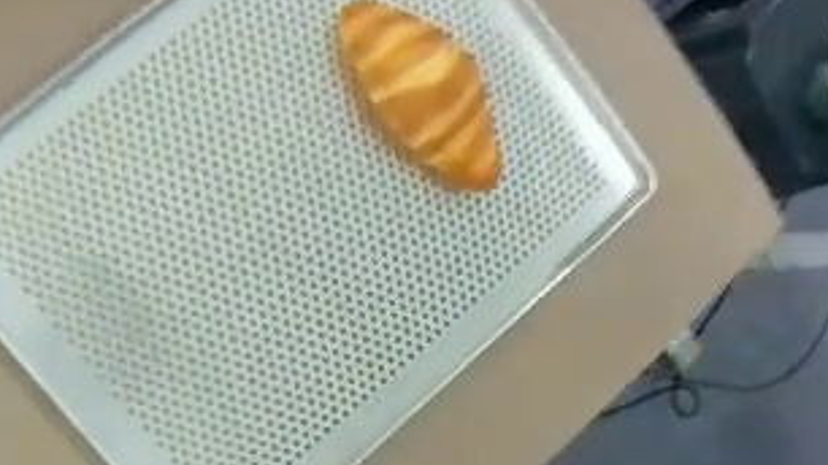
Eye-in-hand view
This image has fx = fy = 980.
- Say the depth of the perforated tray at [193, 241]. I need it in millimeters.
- 599 millimeters from the camera.
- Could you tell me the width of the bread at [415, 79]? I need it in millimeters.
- Close to 70 millimeters.
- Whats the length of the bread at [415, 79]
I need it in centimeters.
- That's around 13.8 centimeters.
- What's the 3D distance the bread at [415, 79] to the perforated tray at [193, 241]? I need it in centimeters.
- Roughly 16.7 centimeters.
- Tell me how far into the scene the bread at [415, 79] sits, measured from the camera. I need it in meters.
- I'd estimate 0.576 meters.
